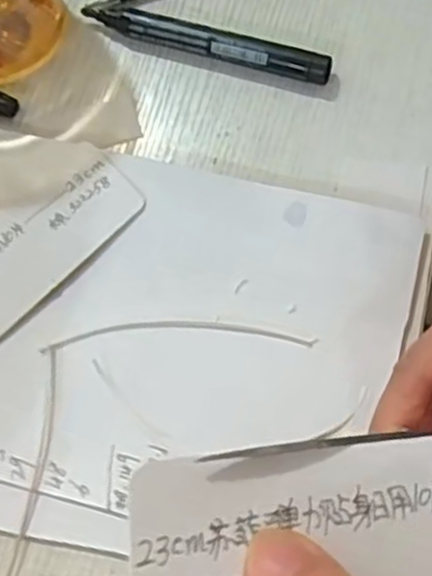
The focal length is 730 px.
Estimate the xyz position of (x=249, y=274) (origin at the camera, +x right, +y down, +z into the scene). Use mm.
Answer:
(14, -6, 296)

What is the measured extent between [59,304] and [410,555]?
16.4 cm

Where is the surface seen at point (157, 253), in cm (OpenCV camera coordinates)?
(-2.3, -1.5, 30.4)

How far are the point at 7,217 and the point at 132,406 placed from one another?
0.095 metres

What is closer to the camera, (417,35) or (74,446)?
(74,446)

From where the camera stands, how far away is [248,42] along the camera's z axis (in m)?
0.317

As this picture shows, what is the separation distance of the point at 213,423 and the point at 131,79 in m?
0.159

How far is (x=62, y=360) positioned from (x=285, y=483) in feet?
0.416

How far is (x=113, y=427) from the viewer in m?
0.287

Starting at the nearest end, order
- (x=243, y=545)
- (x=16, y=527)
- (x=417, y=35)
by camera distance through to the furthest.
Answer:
(x=243, y=545), (x=16, y=527), (x=417, y=35)

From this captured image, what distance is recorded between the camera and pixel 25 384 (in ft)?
0.973

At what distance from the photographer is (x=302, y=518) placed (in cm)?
19.8

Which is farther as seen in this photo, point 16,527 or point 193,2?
point 193,2

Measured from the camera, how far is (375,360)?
280mm

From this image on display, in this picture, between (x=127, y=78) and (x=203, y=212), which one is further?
(x=127, y=78)

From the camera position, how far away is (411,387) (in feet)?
0.756

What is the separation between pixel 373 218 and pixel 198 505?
0.480ft

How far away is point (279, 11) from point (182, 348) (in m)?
0.166

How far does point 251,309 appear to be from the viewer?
0.292 metres

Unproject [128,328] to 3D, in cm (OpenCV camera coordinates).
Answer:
(-3.3, 1.4, 29.7)

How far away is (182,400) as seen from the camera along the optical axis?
288 millimetres

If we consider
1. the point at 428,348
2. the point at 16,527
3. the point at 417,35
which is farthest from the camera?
the point at 417,35

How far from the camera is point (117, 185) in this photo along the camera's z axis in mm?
310
